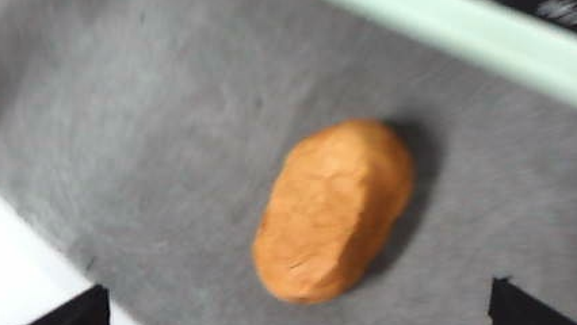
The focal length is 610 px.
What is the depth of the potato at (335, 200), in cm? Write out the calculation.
Actual span ≈ 8.9 cm
Edges: (281, 298), (378, 123)
Apparent span = √((378 - 281)² + (298 - 123)²) = 200 px
Depth = focal length × actual span / apparent span = 610 × 8.9 / 200 = 27.1 cm
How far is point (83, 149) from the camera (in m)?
0.390
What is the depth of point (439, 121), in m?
0.295
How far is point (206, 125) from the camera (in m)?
0.353
